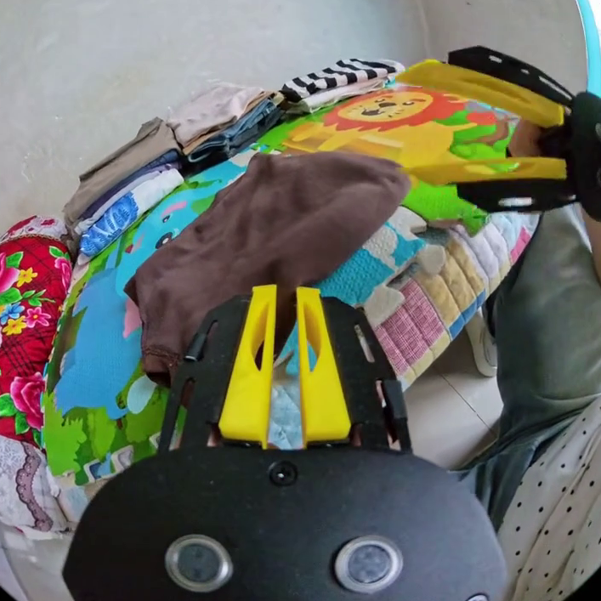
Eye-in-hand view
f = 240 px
How much farther from the viewer is the spot at pixel 278,199 than the spot at pixel 452,313?
A. 0.9 in
B. 1.9 in
C. 1.3 in
B
Check whether the spot at pixel 246,427 lies at a greater depth than the spot at pixel 87,233.
A. Yes
B. No
B
Depth to the spot at pixel 99,154, please.
A. 29.8 in
B. 16.7 in
A
In this image, which is closer: the spot at pixel 144,416 or the spot at pixel 223,205?
A. the spot at pixel 144,416
B. the spot at pixel 223,205
A
How far is the spot at pixel 452,313 located from the spot at pixel 246,427?
A. 41.1 in
B. 13.1 in
C. 23.2 in
D. 7.4 in
B
Checking: how far is the spot at pixel 278,199 from the spot at pixel 223,205?
A. 10.5 in
B. 6.0 in
B
